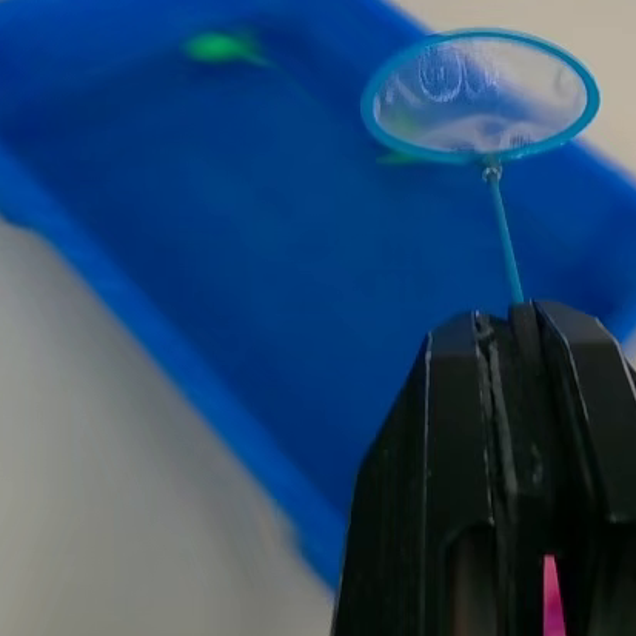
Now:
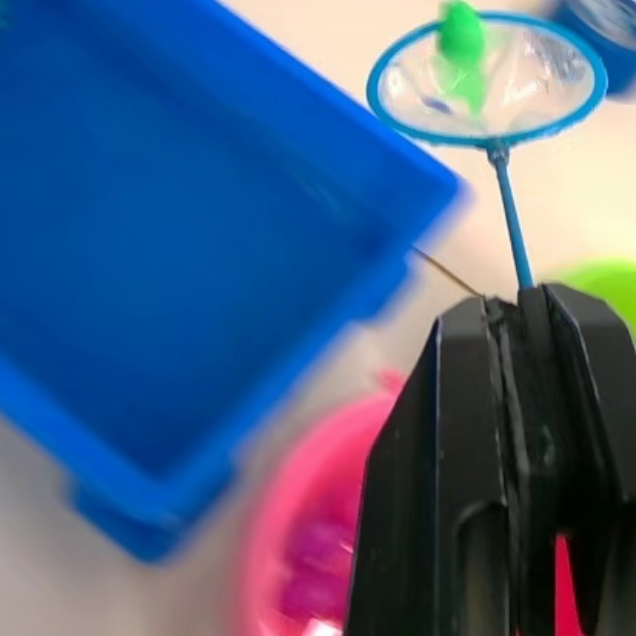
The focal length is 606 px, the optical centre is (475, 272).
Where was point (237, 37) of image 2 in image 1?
hidden
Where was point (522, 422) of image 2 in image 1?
on the gripper
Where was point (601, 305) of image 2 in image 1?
on the gripper
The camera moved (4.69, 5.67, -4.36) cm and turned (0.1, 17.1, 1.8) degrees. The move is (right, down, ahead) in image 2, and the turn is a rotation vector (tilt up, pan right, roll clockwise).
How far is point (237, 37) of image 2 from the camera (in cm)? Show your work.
Match in image 1: hidden, so can't triangulate
Estimated depth: about 30.9 cm
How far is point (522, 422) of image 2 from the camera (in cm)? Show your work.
Match in image 1: it moves with the camera, so can't triangulate
Estimated depth: about 6.5 cm
